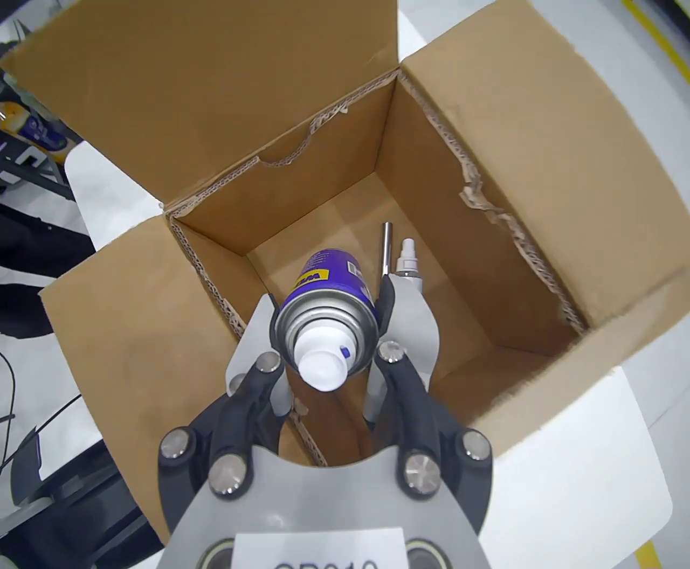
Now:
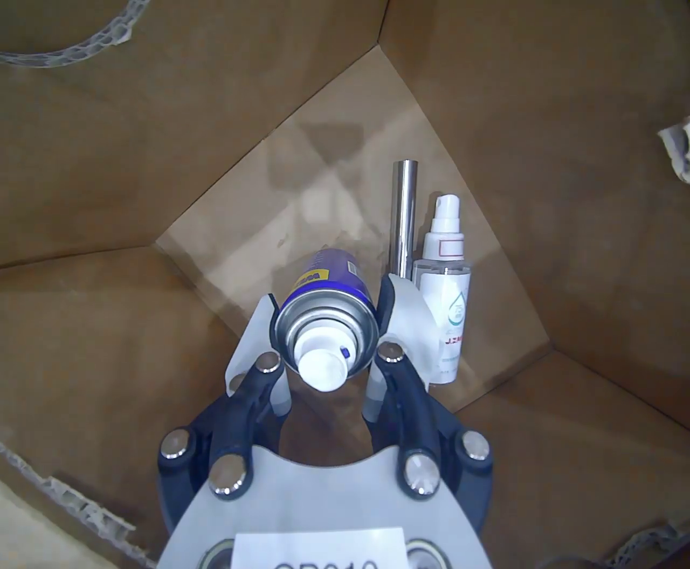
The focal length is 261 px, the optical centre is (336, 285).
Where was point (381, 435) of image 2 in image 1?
on the gripper
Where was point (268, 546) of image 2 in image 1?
on the gripper
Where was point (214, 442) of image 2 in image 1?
on the gripper
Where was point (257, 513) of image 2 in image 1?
on the gripper
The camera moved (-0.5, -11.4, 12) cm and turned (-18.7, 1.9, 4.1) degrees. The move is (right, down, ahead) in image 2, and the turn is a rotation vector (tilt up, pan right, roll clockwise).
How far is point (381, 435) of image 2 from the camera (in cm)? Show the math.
In image 1: it moves with the camera, so can't triangulate
Depth by eye: about 8.9 cm
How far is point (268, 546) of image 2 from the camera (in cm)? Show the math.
In image 1: it moves with the camera, so can't triangulate
Depth by eye: about 5.7 cm
